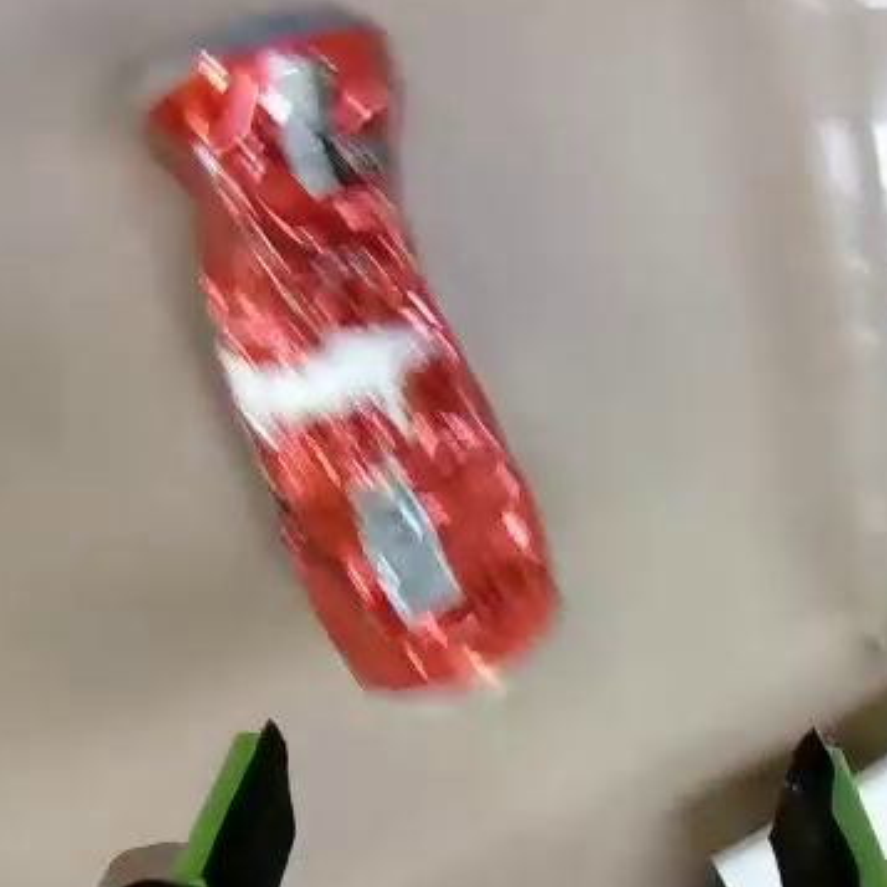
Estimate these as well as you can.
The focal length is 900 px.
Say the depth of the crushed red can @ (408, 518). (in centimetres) ~17.1 cm
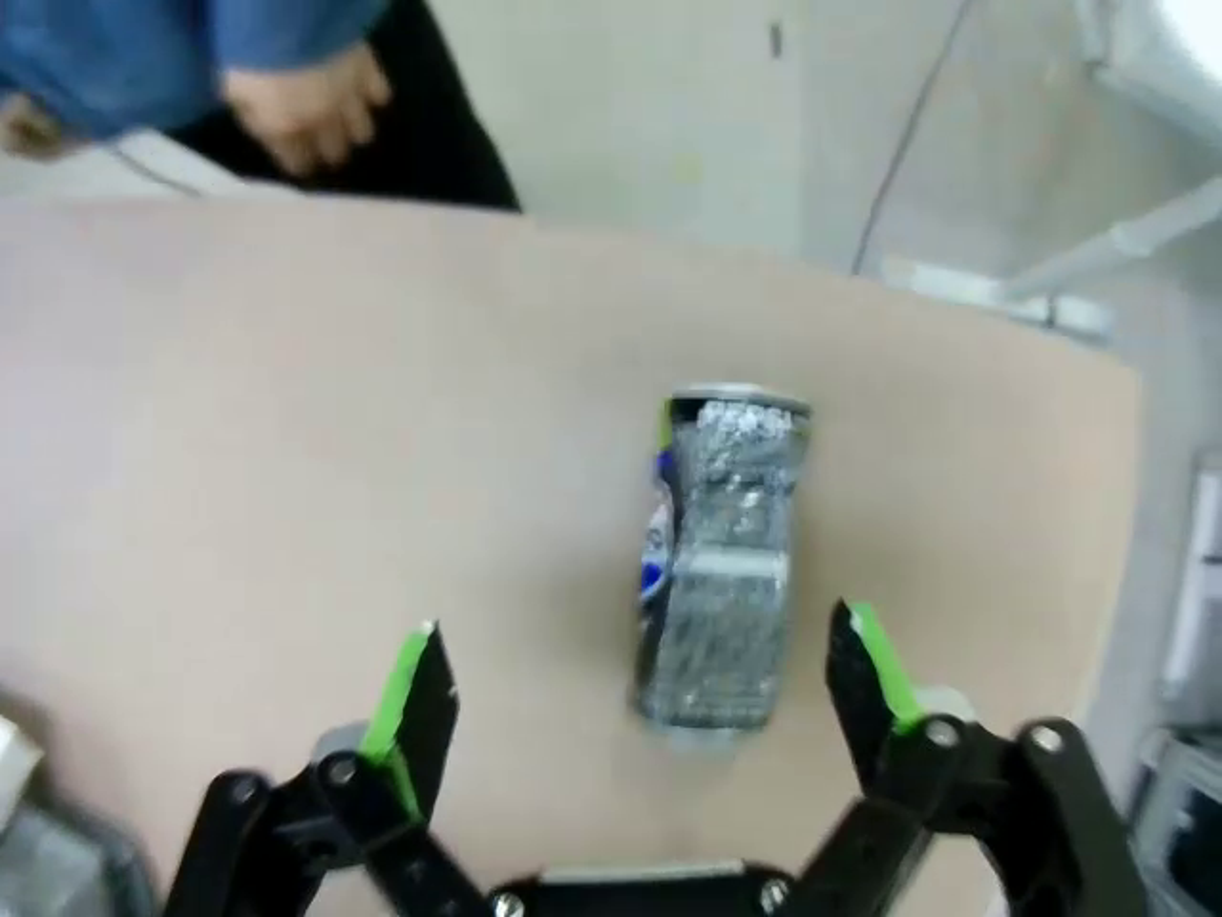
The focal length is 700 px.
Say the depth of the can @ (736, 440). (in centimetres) ~20.7 cm
